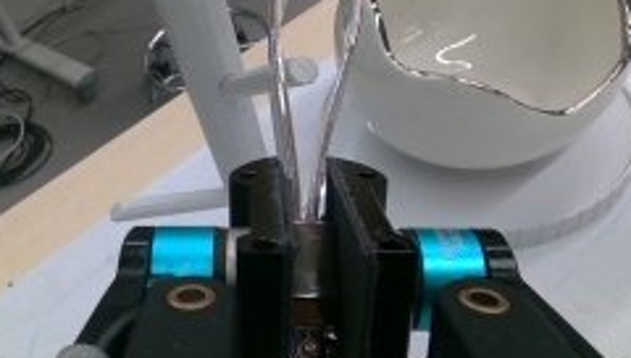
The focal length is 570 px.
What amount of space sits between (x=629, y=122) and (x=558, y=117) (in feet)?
0.303

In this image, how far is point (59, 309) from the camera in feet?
0.963

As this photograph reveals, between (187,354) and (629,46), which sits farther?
(629,46)

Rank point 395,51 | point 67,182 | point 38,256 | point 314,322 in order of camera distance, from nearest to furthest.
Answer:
point 314,322 < point 395,51 < point 38,256 < point 67,182

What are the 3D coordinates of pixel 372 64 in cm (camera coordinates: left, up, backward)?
(-2.4, 5.0, -25.4)

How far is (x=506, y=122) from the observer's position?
0.247 m

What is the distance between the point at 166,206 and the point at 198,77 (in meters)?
0.052

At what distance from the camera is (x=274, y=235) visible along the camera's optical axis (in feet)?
0.269

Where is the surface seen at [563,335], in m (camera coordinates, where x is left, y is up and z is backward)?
(-0.029, -0.018, -0.070)

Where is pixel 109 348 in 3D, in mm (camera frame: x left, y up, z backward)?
(26, -21, -68)

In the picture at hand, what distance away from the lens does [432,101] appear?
0.807 ft

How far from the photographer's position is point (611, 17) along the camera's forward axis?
0.939ft

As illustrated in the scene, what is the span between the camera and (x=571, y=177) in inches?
11.69

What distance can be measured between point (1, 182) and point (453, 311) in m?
1.473

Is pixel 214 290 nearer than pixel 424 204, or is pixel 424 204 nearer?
pixel 214 290

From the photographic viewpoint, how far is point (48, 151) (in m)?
1.373

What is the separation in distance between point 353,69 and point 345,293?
0.638 feet

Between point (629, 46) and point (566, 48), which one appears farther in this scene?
point (566, 48)

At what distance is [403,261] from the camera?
77mm

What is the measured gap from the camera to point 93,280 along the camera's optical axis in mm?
303

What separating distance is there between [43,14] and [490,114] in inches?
76.70

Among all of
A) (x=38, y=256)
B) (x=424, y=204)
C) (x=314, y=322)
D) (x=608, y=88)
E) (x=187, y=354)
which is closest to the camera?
(x=187, y=354)
